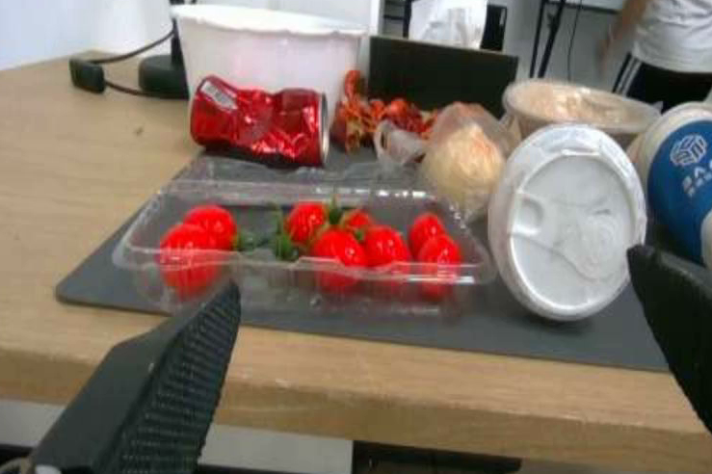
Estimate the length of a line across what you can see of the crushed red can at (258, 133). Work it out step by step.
Real span ≈ 6.6 cm
Edges: (255, 160), (264, 90)
Apparent span = √((264 − 255)² + (160 − 90)²) = 71 px
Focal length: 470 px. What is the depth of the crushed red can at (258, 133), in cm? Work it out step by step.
Depth = focal length × real span / apparent span = 470 × 6.6 / 71 = 43.7 cm
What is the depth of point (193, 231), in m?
0.25
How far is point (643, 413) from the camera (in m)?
0.22
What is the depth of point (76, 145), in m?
0.42
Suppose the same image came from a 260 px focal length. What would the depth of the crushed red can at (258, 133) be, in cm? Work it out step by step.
Depth = focal length × real span / apparent span = 260 × 6.6 / 71 = 24.2 cm
